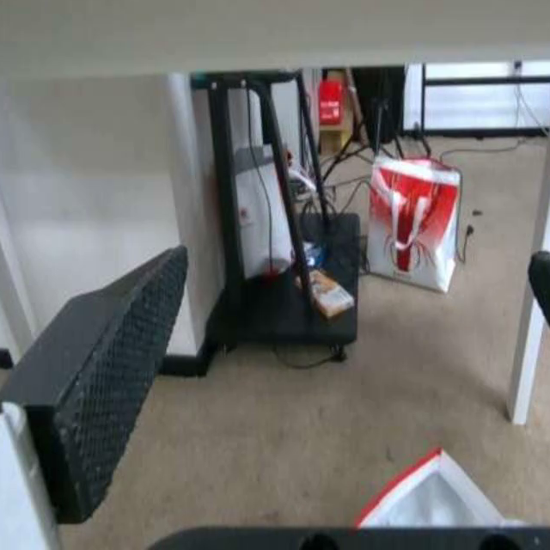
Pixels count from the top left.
Planning a pinch grasp on the red-and-white paper bag seen at (415,192): how wide is it?
A: 0.12 m
B: 0.28 m
C: 0.19 m
B
